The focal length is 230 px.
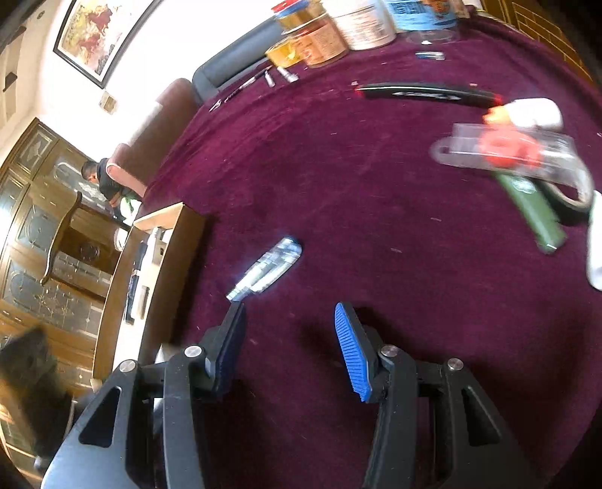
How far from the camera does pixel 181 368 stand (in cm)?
6.6

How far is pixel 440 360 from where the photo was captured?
0.085 metres

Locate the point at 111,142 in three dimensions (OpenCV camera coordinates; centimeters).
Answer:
(-220.1, -129.5, 201.9)

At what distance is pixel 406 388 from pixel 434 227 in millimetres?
93

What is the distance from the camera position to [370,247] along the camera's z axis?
133 mm

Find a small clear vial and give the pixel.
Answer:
(267,269)

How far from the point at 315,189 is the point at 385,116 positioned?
0.097 m

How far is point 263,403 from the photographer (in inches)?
4.94

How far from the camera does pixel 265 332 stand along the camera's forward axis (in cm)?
14.9

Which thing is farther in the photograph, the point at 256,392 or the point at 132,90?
the point at 132,90

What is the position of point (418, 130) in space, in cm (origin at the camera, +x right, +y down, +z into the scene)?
(10.1, -9.2, 14.5)

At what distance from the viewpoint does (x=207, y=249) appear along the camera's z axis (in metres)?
0.229

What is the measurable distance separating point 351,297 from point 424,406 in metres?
0.076

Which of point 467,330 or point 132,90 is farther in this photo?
point 132,90

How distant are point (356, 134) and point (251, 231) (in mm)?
127

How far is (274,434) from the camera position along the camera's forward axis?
0.111 meters

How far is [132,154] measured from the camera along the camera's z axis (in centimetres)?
108.4

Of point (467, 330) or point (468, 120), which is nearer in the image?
point (467, 330)
